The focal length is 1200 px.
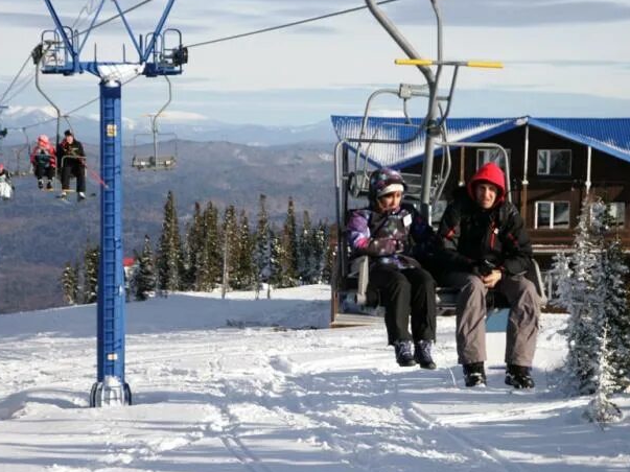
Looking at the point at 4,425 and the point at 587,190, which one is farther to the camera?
the point at 587,190

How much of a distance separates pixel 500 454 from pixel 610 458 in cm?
147

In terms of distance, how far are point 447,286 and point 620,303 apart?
30.0ft

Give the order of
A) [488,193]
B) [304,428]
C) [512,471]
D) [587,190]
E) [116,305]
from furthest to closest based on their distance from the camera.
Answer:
[587,190] → [116,305] → [304,428] → [512,471] → [488,193]

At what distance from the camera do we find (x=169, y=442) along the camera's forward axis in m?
17.4

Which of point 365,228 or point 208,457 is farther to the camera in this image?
point 208,457

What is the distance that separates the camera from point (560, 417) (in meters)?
19.3

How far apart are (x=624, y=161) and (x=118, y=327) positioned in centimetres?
2463

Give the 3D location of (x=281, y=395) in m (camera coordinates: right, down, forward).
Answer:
(-0.62, 2.96, 22.30)

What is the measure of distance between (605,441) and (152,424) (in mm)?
7014

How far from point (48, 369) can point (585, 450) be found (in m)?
16.8

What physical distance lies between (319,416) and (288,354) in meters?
9.66

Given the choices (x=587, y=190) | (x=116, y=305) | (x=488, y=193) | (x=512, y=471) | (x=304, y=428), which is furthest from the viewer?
(x=587, y=190)

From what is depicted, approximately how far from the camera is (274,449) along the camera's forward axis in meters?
16.7

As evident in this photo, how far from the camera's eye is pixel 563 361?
22.1 meters

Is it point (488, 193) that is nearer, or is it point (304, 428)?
point (488, 193)

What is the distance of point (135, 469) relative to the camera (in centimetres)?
1553

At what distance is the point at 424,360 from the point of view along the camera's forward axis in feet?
37.7

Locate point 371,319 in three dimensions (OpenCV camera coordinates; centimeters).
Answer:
(63, 93, 1341)

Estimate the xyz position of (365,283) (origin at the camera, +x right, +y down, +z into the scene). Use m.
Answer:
(0.48, 0.45, 11.41)

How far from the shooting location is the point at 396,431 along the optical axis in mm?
18052

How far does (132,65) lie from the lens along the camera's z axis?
70.2ft

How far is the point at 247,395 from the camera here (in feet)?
73.7
